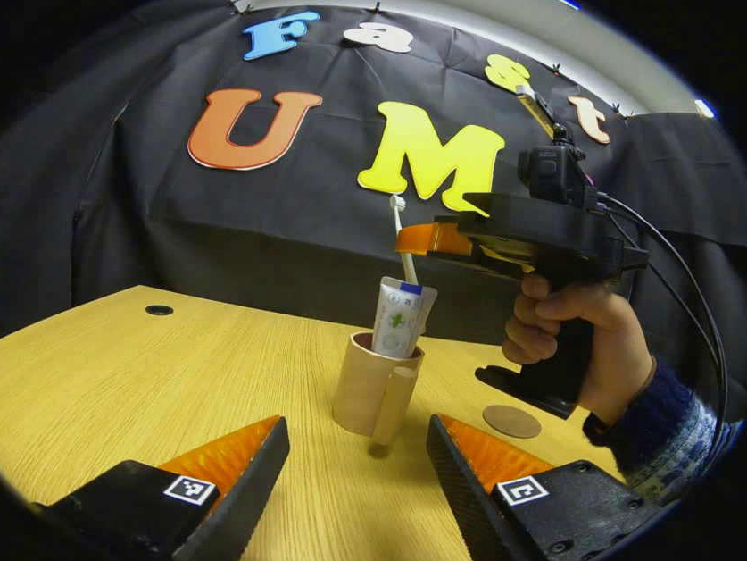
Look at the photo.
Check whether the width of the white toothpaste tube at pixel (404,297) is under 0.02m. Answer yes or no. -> No
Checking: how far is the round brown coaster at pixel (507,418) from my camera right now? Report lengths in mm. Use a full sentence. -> The round brown coaster at pixel (507,418) is at a depth of 310mm.
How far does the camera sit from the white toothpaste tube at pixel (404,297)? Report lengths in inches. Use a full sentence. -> The white toothpaste tube at pixel (404,297) lies at roughly 9.0in from the camera.
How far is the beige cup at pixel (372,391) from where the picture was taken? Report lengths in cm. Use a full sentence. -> Looking through the camera, the beige cup at pixel (372,391) is about 24.2cm away.
